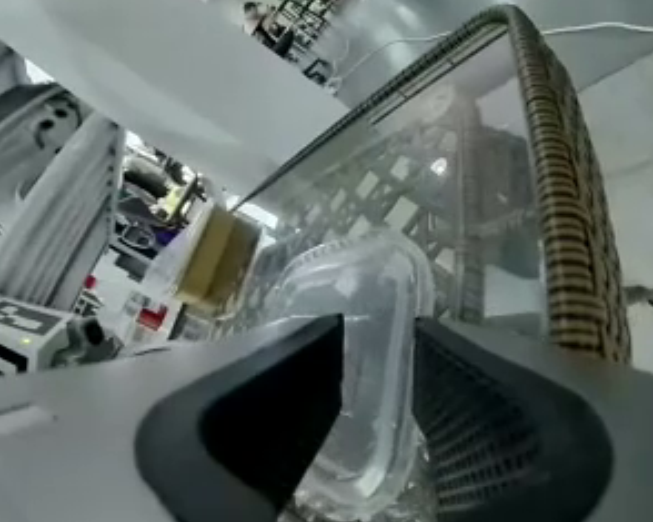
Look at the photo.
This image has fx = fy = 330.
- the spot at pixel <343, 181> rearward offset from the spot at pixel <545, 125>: 7.7 inches
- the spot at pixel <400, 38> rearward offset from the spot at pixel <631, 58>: 37.1 inches
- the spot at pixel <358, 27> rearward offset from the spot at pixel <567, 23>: 62.0 inches
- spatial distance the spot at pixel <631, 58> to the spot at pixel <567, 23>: 9.1 inches
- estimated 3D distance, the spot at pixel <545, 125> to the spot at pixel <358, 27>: 100.8 inches
